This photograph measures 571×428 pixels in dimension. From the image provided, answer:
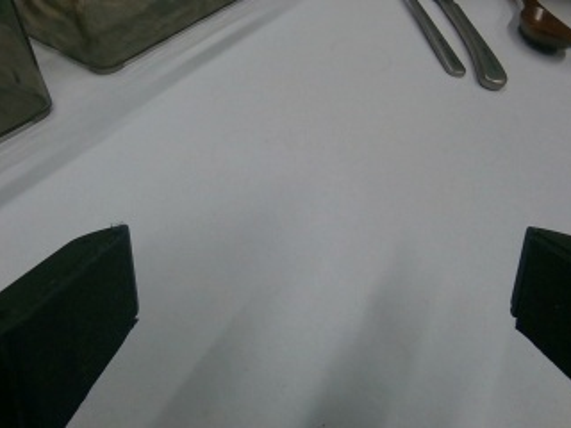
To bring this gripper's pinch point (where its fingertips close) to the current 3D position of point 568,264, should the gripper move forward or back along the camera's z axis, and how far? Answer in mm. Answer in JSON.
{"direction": "back", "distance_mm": 42}

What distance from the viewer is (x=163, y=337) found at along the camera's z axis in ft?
0.425

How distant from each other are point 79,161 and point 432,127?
0.181 meters

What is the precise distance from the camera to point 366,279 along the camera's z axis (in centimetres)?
15.2

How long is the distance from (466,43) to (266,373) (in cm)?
26.6

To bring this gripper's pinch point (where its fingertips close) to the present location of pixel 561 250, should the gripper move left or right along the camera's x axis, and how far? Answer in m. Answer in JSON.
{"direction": "right", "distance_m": 0.042}

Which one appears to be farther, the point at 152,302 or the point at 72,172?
the point at 72,172

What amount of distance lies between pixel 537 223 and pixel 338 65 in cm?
14.5

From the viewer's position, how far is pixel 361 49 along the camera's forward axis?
0.259 m

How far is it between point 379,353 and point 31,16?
0.778 feet

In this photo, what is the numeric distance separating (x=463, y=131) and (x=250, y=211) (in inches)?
5.28

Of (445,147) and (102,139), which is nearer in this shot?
(102,139)

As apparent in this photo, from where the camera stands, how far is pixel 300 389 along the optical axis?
0.125m

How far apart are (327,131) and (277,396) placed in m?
0.132

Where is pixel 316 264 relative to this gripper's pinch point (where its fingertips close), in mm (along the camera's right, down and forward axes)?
(2, 13, 40)

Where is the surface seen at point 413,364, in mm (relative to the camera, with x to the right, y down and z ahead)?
(44, 53, 134)

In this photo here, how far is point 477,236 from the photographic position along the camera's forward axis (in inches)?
6.77

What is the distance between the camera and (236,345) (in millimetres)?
131

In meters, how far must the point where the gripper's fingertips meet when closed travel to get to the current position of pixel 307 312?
0.040

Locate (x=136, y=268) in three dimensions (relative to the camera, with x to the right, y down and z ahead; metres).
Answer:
(-0.055, 0.020, 0.144)

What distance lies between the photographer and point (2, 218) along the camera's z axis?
15.0 centimetres

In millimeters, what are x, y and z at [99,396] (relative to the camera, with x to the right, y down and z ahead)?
(-56, 55, 117)

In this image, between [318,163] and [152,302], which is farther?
[318,163]

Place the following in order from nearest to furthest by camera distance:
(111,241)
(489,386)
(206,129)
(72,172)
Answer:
(111,241) → (489,386) → (72,172) → (206,129)

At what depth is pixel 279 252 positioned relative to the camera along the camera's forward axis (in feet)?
0.510

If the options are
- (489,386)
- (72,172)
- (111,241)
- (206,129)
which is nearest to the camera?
(111,241)

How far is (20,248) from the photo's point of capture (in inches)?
5.62
